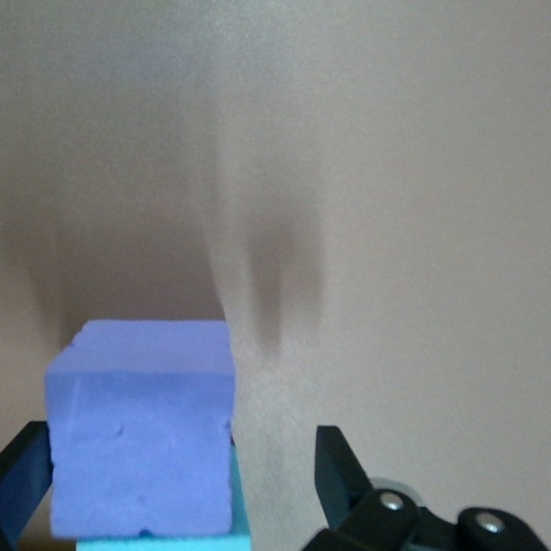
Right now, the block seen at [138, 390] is 0.05m from the gripper tips.
